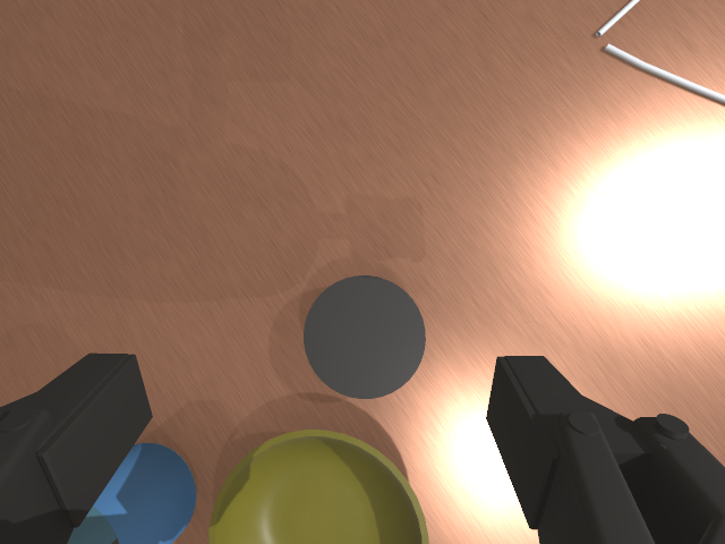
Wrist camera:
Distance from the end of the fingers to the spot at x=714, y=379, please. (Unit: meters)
0.205

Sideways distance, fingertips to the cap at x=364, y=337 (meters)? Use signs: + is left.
-0.011

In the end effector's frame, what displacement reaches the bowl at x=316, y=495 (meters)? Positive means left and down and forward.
(0.013, 0.119, 0.059)

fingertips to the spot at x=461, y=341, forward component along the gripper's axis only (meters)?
0.093

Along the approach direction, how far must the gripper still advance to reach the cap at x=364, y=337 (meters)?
0.079

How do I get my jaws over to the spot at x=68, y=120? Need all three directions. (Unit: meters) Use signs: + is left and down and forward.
(0.161, -0.053, 0.168)

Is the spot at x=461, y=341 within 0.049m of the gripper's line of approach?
nope

